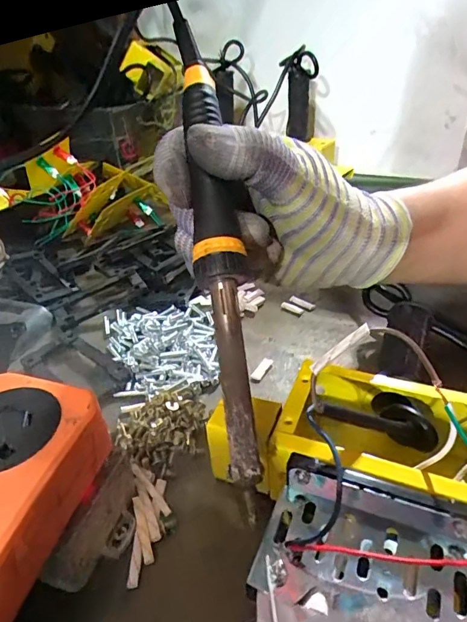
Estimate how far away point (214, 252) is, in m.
0.190
